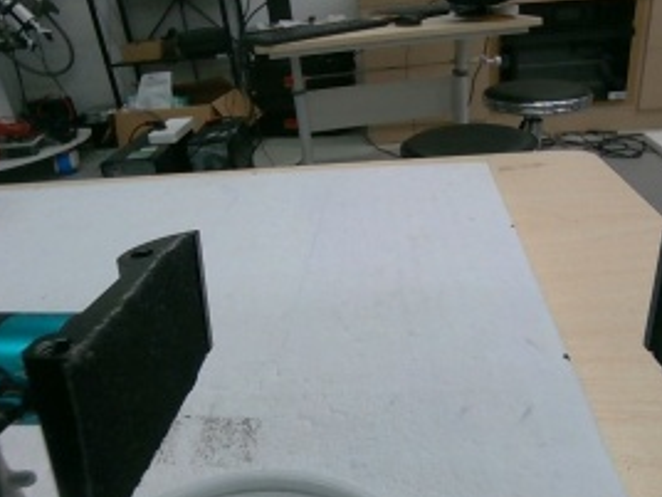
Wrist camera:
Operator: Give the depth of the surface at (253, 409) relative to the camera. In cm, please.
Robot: Close to 21.2 centimeters.
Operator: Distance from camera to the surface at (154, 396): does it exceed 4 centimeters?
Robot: yes
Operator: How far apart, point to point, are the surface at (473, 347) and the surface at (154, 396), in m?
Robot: Close to 0.171 meters.
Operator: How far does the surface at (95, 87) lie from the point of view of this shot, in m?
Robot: 3.191 meters.
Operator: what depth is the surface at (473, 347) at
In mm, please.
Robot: Looks like 227 millimeters.
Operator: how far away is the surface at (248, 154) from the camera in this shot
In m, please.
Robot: 2.091 meters.
